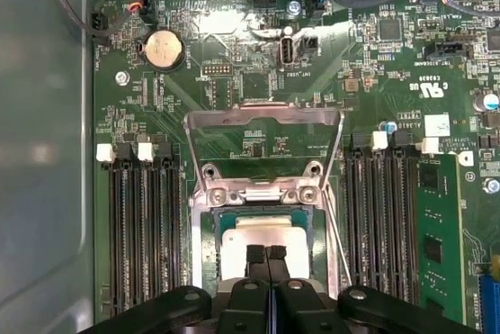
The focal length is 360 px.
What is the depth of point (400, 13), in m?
0.193
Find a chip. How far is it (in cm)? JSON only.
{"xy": [497, 37], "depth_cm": 19.1}
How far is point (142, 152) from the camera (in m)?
0.173
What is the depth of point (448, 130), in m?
0.189
